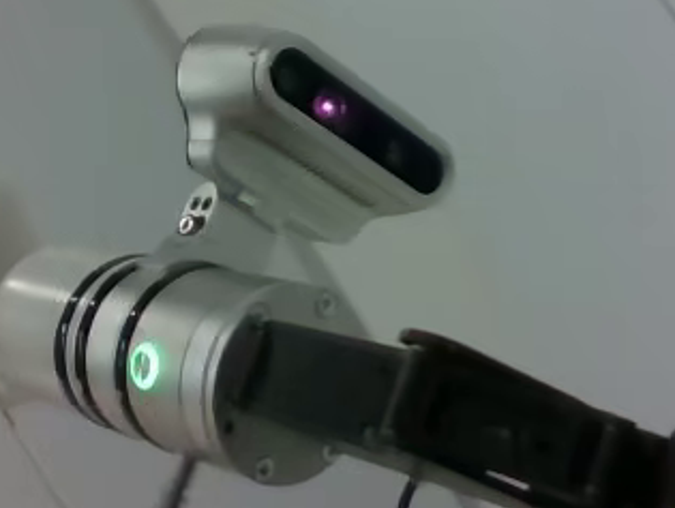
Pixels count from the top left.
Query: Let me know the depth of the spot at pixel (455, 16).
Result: 864 mm
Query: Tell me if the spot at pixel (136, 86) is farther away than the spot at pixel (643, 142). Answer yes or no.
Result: yes
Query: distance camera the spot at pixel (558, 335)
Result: 987 mm
